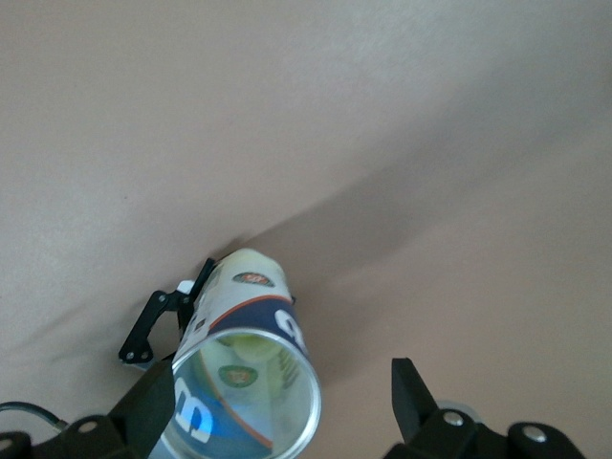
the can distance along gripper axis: 6.8cm
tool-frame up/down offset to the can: down by 5.0cm
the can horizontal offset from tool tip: left by 2.8cm
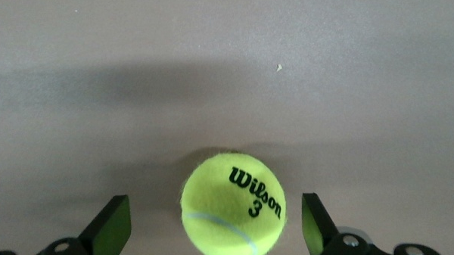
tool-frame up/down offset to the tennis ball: down by 0.2cm
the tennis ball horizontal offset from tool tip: right by 0.9cm
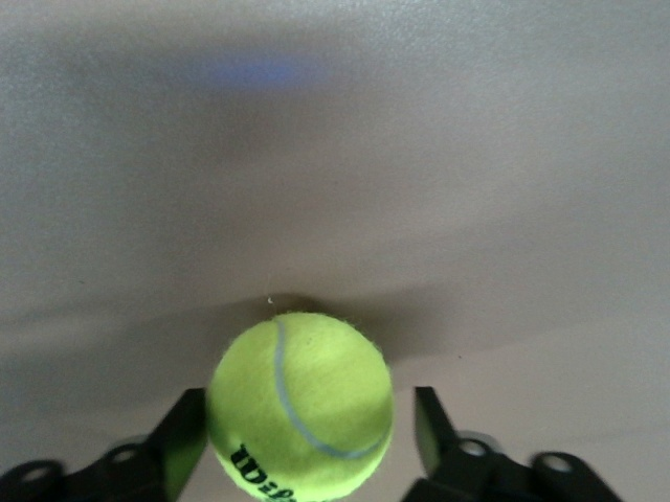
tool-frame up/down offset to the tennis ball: up by 2.1cm
